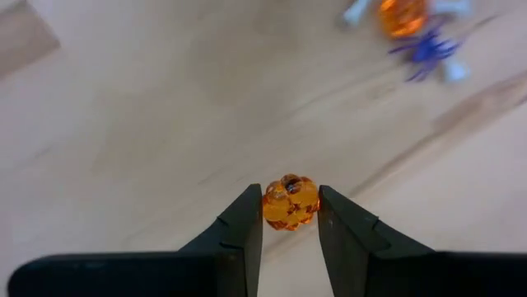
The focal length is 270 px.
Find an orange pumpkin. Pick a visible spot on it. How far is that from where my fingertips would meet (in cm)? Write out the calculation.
Where the fingertips would meet: at (290, 197), depth: about 11.0 cm
Orange pumpkin: at (290, 202), depth: about 9.7 cm
Ahead = object depth - fingertip depth = 9.7 - 11.0 = -1.3 cm
Right of the fingertips: about -0.1 cm
Down from the fingertips: about 0.0 cm
Distance = sqrt(ahead^2 + right^2 + down^2) = sqrt((-1.3)^2 + (-0.1)^2 + 0.0^2) = 1.3 cm
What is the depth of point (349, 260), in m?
0.07
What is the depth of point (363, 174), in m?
0.15
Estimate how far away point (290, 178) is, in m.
0.10
